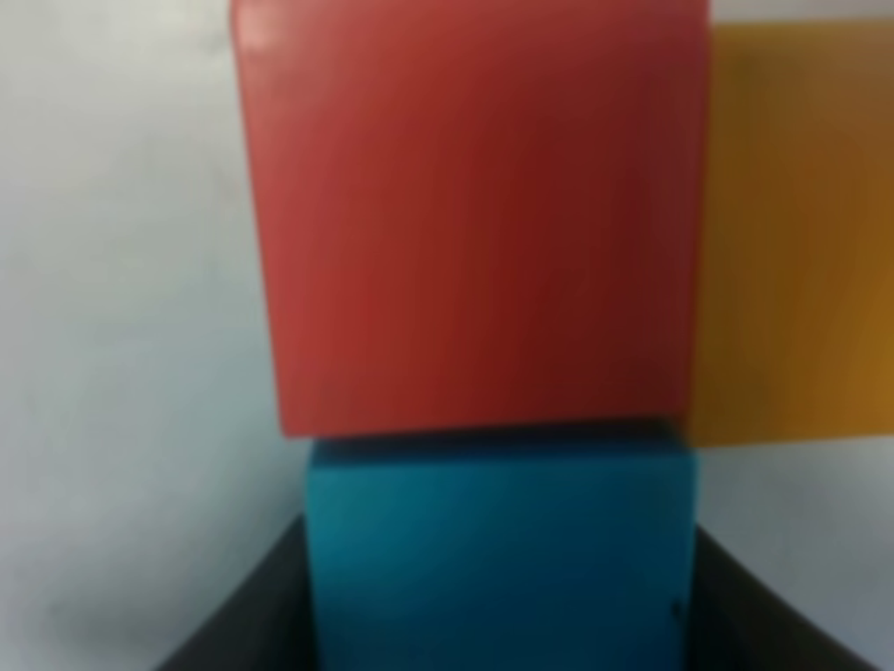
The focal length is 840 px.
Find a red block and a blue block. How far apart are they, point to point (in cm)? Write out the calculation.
Red block: pixel (477, 168), depth ≈ 8.2 cm
Blue block: pixel (520, 551), depth ≈ 9.3 cm
Gap across the image ≈ 4.0 cm
Depth gap = 9.3 - 8.2 = 1.1 cm
Straight-line distance = sqrt(gap across the image^2 + depth gap^2) = sqrt(4.0^2 + 1.1^2) = 4.1 cm
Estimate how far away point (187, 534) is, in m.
0.12
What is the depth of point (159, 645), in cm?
12.9
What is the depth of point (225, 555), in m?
0.12
